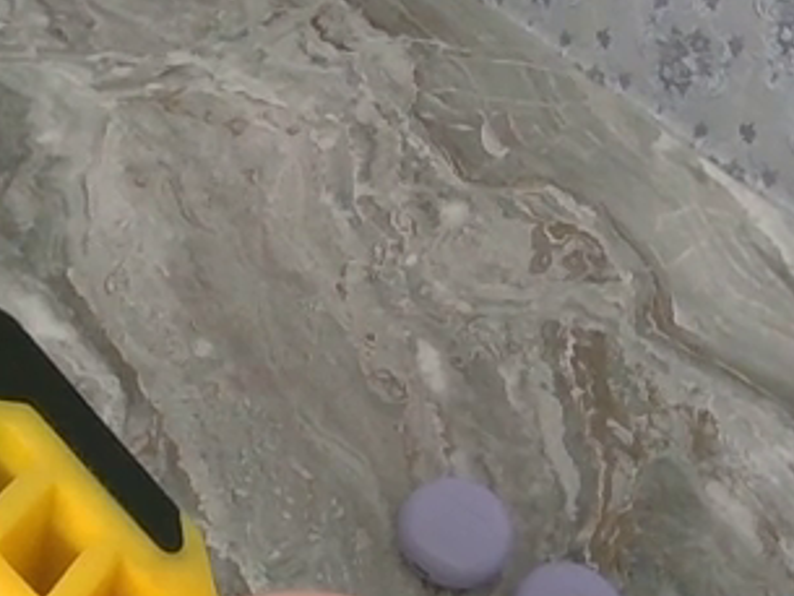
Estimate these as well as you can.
the lilac blob seen at x=451, y=524 width estimate:
48 mm
the lilac blob seen at x=451, y=524 camera range:
435 mm
